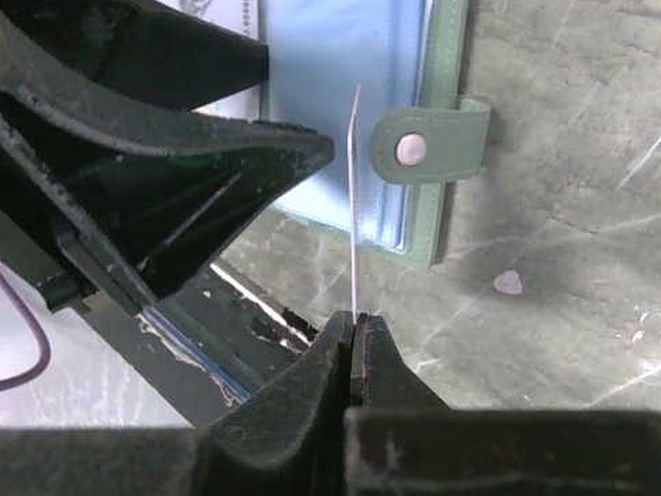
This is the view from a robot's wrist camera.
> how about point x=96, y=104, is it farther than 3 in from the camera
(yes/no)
yes
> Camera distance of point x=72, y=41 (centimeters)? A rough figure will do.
19
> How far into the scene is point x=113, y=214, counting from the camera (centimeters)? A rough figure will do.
17
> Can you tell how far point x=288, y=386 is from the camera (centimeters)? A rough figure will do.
10
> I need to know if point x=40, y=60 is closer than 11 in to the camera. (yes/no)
yes
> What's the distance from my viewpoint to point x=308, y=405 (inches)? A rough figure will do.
3
